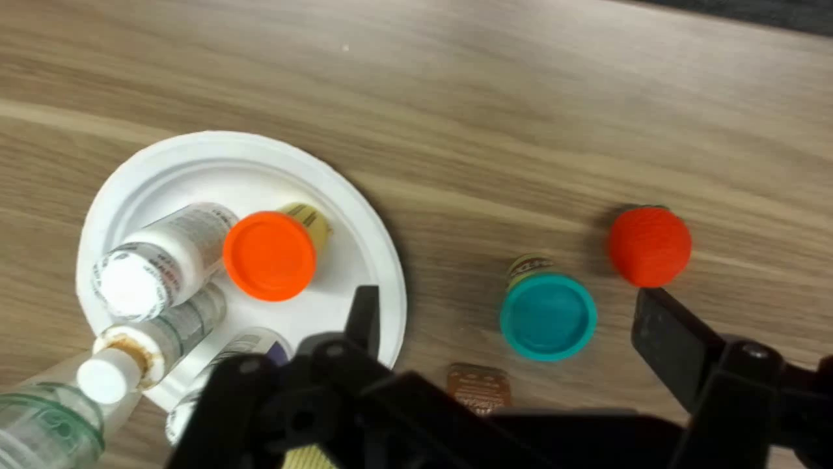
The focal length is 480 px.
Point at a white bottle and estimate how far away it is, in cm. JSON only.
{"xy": [170, 256], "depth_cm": 25.2}
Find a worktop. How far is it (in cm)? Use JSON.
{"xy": [494, 85], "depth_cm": 27.7}
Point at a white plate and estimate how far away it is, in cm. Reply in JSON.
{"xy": [385, 260], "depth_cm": 29.6}
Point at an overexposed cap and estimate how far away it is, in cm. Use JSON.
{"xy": [131, 283], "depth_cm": 24.1}
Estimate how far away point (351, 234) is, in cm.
30.8
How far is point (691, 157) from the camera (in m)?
0.279
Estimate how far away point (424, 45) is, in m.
0.274
